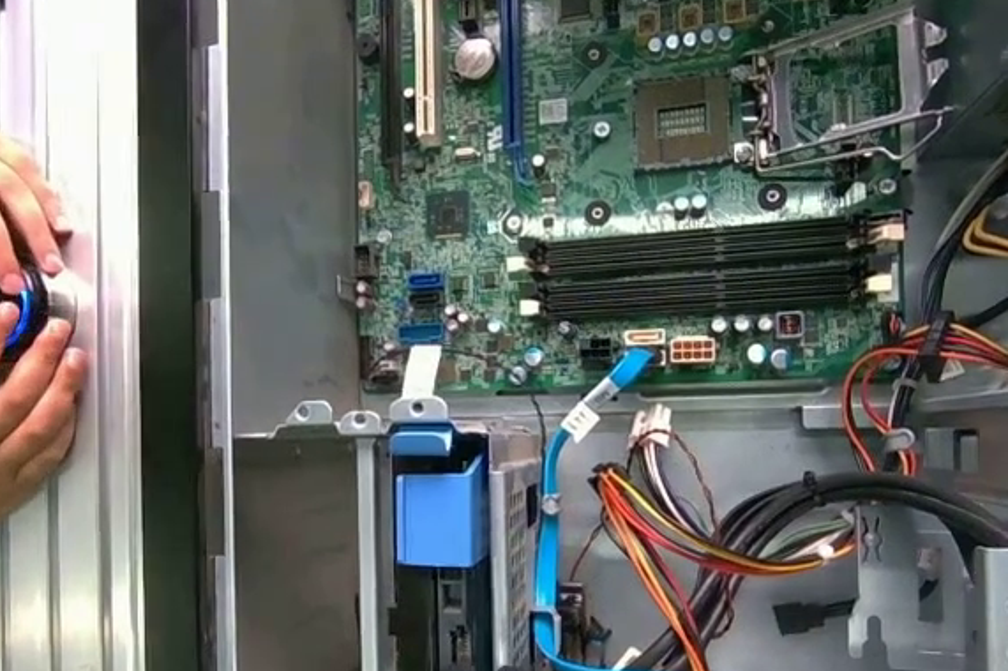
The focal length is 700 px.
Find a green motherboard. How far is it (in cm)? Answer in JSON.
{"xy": [500, 225], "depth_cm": 33.7}
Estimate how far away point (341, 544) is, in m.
0.342
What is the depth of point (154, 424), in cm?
20.7
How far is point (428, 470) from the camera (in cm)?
20.2
